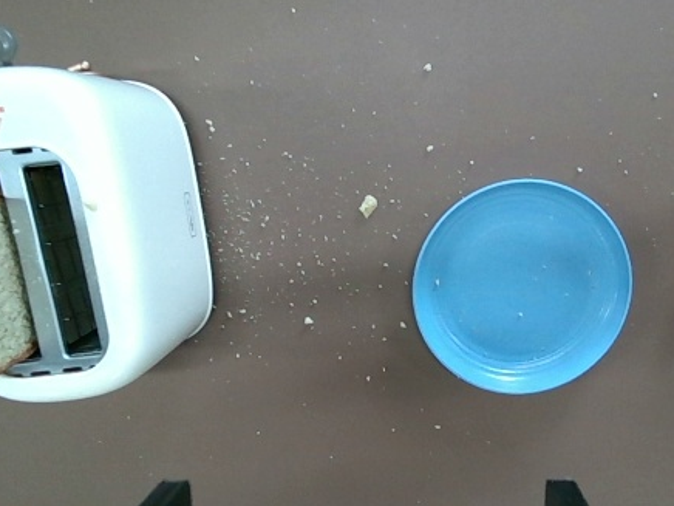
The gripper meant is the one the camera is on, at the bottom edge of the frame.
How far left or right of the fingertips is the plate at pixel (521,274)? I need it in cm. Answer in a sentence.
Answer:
Seen from the wrist camera, the plate at pixel (521,274) is offset from the fingertips by 11.3 cm right.
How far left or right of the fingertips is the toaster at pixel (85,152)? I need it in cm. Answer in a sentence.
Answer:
Seen from the wrist camera, the toaster at pixel (85,152) is offset from the fingertips by 19.2 cm left.
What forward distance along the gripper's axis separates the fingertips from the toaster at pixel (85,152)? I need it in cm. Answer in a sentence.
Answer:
In the pointing direction, the distance still to close between the jaws and the toaster at pixel (85,152) is 21.8 cm.
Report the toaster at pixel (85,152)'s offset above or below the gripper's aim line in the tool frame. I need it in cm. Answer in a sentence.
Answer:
The gripper's vertical error to the toaster at pixel (85,152), expressed in its own frame, is 11.5 cm up.
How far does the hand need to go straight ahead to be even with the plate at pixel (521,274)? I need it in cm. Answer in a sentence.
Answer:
The axial distance from the jaws to the plate at pixel (521,274) is 39.0 cm.
